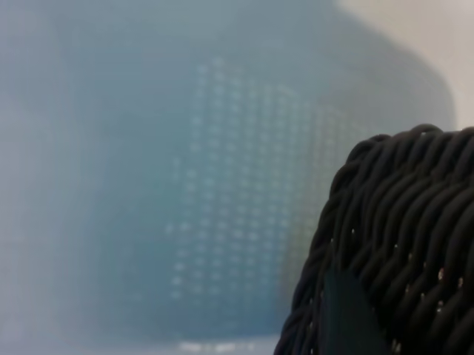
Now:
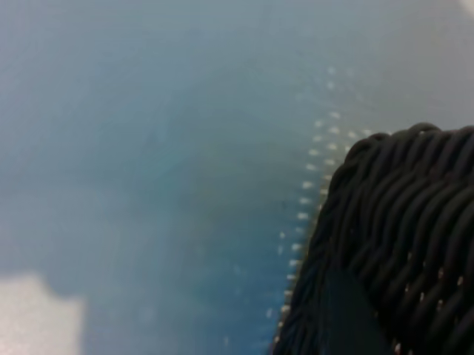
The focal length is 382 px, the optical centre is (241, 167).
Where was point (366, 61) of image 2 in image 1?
out of view
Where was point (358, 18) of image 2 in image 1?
out of view
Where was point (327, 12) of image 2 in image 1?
out of view
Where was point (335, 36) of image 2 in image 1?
out of view
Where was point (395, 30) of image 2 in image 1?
out of view
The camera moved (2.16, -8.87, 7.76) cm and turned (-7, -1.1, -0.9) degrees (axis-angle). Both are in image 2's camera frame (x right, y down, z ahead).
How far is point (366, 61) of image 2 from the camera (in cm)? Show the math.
Match in image 1: out of view, so can't triangulate
Estimated depth ≈ 11.7 cm
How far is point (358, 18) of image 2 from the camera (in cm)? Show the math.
Match in image 1: out of view, so can't triangulate
Estimated depth ≈ 11.3 cm
